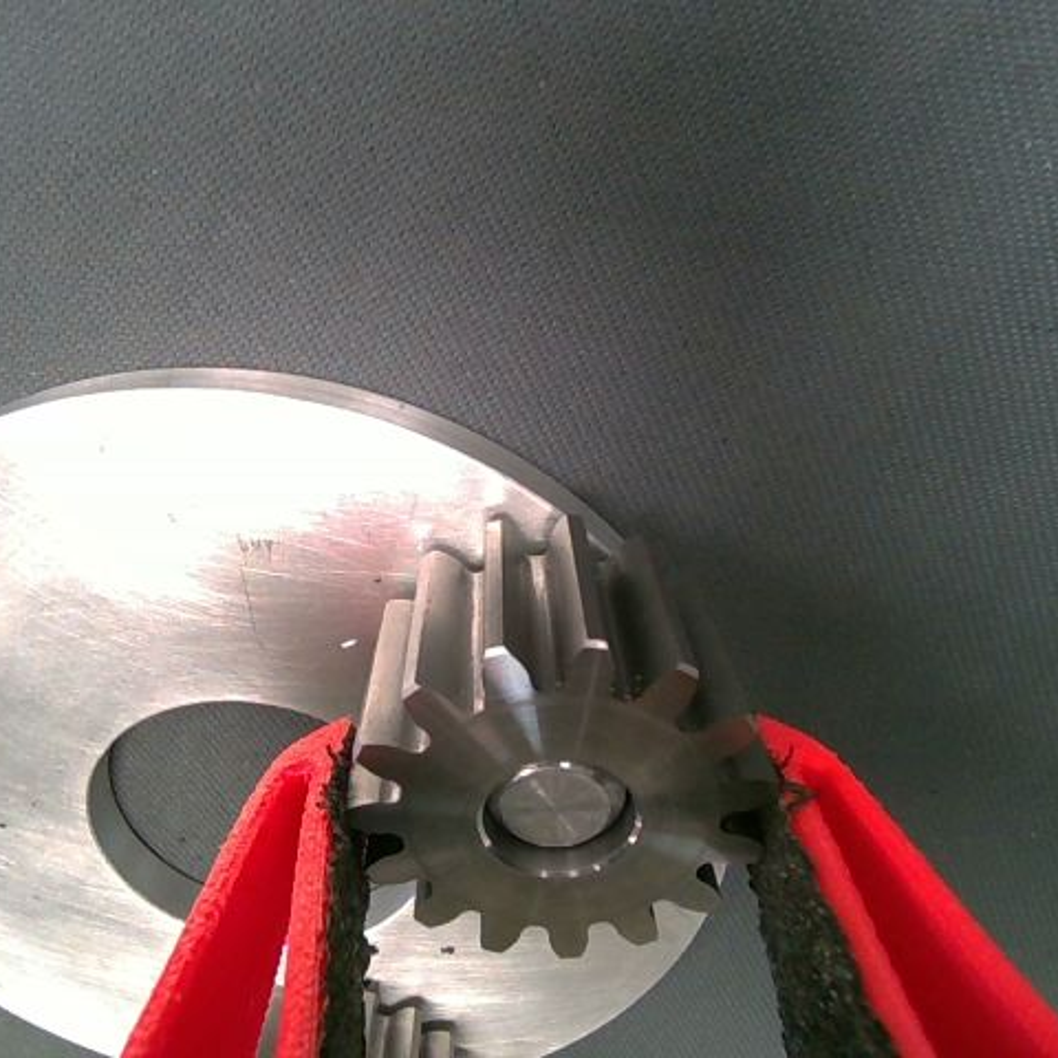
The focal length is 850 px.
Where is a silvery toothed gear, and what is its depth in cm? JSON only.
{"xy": [552, 794], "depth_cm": 8.2}
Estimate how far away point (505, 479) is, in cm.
9.1
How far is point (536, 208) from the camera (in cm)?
8.3
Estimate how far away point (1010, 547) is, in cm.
10.0
